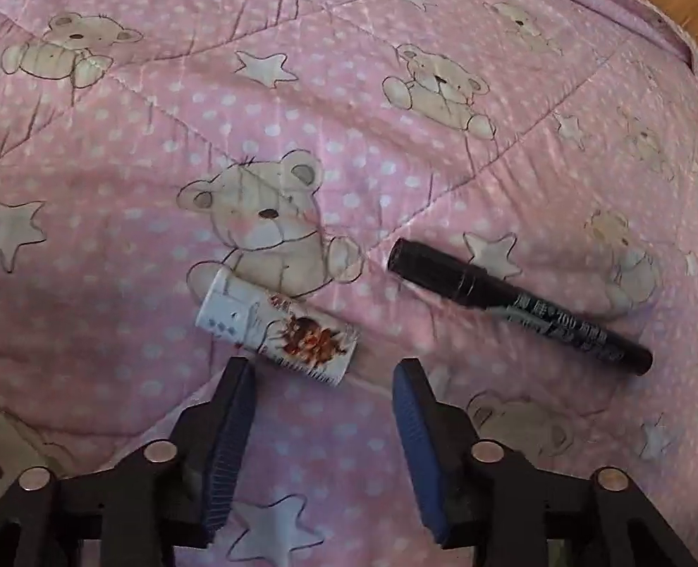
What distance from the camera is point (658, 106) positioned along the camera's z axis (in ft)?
0.94

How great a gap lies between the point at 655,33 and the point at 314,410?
55.2 centimetres

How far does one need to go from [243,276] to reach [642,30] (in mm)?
514

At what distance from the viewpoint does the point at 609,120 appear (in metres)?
0.24

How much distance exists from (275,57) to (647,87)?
0.33m

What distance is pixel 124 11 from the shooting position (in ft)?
0.51

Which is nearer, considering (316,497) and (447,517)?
(447,517)

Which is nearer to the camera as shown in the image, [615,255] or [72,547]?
[72,547]

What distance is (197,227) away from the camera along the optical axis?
0.13m

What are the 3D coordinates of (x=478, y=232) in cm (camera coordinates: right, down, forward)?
(5.1, -2.0, 16.3)

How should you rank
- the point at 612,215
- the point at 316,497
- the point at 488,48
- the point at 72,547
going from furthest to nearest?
the point at 488,48, the point at 612,215, the point at 316,497, the point at 72,547

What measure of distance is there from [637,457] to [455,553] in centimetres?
10.3

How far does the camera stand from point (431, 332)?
14.5 cm

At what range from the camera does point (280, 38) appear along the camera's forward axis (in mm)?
176

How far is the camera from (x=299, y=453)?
0.390 ft

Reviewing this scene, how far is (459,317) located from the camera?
0.493ft

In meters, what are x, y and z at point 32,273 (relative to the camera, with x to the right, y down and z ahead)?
(-0.100, -0.002, 0.111)

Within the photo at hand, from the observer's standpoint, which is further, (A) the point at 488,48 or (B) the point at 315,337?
(A) the point at 488,48

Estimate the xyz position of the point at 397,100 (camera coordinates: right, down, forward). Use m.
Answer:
(0.022, -0.081, 0.180)

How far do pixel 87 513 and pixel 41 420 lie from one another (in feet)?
0.18

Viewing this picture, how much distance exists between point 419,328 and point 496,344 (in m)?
0.03

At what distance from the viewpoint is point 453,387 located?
5.53 inches

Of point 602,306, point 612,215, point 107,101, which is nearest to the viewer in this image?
point 107,101
